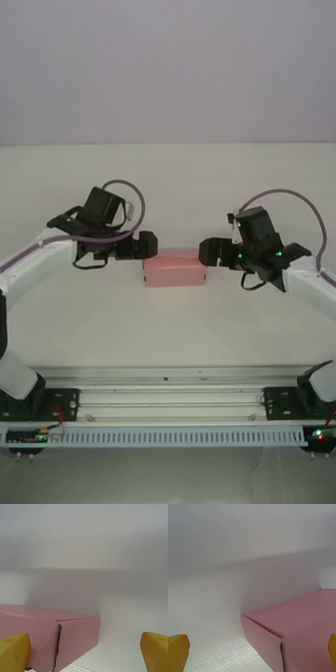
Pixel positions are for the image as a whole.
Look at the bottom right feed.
How should I move, left or right, to get my gripper in line with the dark slit at (x=281, y=656)? Answer in JSON.
Answer: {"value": "right"}
